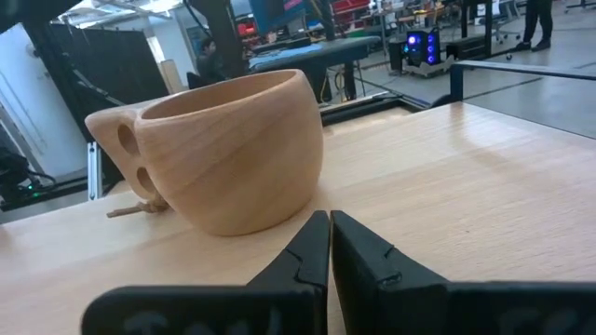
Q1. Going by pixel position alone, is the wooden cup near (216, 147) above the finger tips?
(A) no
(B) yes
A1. (B) yes

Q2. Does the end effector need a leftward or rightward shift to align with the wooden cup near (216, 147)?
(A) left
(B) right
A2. (A) left

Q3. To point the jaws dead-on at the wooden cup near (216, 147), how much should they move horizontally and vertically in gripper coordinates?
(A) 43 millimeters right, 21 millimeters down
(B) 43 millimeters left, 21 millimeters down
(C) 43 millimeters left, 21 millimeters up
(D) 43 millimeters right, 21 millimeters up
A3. (C) 43 millimeters left, 21 millimeters up

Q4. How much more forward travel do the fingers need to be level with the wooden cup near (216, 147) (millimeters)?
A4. 19 millimeters

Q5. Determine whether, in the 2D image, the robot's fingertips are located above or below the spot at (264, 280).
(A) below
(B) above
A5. (B) above

